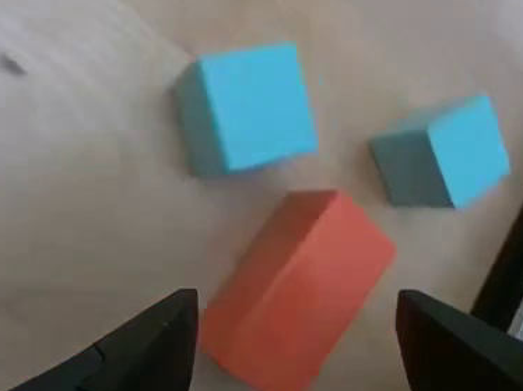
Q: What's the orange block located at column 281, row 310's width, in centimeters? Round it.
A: About 4 cm, judging by the image.
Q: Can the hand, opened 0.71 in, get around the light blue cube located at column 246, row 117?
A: no
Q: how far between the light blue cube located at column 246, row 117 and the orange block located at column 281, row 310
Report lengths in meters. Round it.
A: That's roughly 0.05 m.
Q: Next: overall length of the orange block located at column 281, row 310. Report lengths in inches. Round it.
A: It comes to about 2 in.
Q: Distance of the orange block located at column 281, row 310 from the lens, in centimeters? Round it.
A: The camera is 13 cm from the orange block located at column 281, row 310.
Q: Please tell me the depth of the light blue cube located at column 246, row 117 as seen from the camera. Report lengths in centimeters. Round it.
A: Roughly 12 cm.
